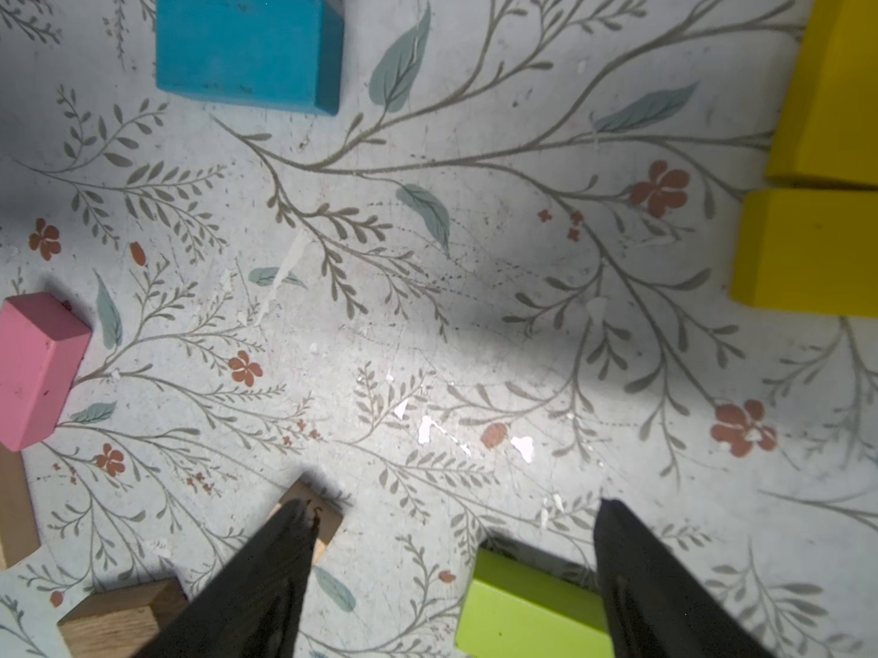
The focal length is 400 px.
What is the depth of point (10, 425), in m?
0.173
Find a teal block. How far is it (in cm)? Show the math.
Pixel: (245, 48)
Edge pixels: (156, 45), (341, 56)
Apparent size = √((341 − 156)² + (56 − 45)²) = 185 px
Actual size ≈ 6.2 cm
Distance = focal length × actual size ÷ apparent size = 400 × 6.2 ÷ 185 = 13.4 cm
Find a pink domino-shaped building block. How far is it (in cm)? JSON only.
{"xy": [41, 337], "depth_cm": 16.2}
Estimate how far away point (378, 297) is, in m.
0.147
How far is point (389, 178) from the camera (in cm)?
14.0
